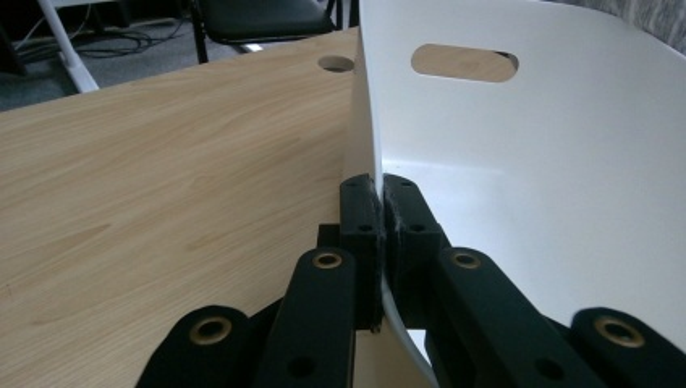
Point 212,21 appears at a camera distance of 37.2 inches.
Judging by eye, point 578,183 is 10.4 inches from the camera.
The camera is separated from point 83,301 by 8.4 inches.
In camera coordinates, point 471,21 has a depth of 9.8 inches.
From where the picture was taken, point 26,91 is about 54.5 inches away.
Measured from the camera, point 639,256 is 8.5 inches away.
Measured point to point, point 651,317 and point 578,183 are 4.0 inches apart.
